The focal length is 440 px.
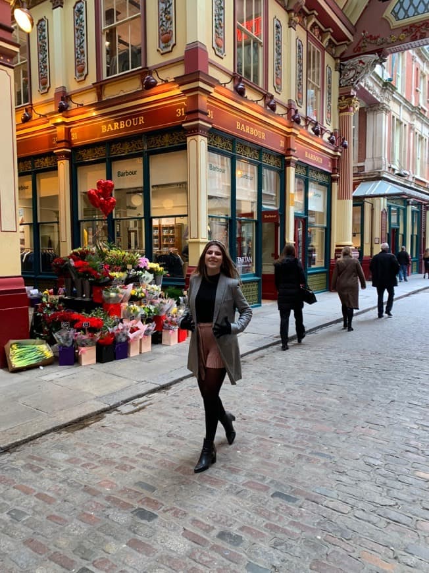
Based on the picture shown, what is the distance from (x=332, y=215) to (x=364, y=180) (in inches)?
250

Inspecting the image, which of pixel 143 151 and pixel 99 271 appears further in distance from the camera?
pixel 143 151

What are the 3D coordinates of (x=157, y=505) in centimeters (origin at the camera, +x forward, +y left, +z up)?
(320, 41, -158)

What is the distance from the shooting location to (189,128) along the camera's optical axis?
9828 mm

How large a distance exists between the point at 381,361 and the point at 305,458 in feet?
12.8

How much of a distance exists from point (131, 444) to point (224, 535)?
64.0 inches

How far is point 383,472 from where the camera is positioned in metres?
3.65

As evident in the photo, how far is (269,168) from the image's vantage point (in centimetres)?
1284

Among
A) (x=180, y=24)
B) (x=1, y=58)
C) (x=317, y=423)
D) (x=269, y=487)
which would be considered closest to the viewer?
(x=269, y=487)

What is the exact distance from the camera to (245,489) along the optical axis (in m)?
3.40

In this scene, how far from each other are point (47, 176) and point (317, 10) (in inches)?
389

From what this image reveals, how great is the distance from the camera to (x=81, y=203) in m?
12.5

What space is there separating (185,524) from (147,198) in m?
8.91

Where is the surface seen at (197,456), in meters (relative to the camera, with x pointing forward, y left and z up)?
(3.97, 0.16, -1.52)

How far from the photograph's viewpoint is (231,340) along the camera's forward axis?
3752mm

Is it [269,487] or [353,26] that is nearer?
[269,487]

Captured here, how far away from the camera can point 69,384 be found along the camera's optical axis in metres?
5.98

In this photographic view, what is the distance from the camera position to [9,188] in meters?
6.89

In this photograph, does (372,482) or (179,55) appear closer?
(372,482)

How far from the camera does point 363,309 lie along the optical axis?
1316 centimetres

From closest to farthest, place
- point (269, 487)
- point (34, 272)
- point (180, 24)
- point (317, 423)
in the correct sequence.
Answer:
point (269, 487)
point (317, 423)
point (180, 24)
point (34, 272)

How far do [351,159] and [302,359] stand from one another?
11649 mm

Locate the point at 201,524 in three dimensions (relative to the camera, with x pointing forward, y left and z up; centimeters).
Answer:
(297, 9, -160)
